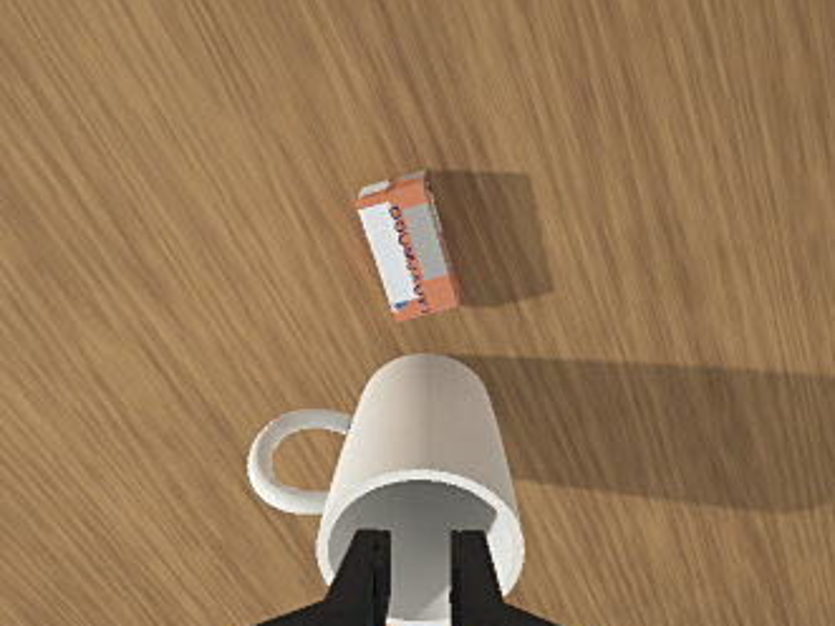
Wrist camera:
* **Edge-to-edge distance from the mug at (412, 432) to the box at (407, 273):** 2.9 centimetres
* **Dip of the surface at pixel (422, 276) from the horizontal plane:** 0°
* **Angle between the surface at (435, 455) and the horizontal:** 89°
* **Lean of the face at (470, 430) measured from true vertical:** 3°
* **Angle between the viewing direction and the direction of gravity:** 23°
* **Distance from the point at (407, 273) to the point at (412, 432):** 7.6 centimetres
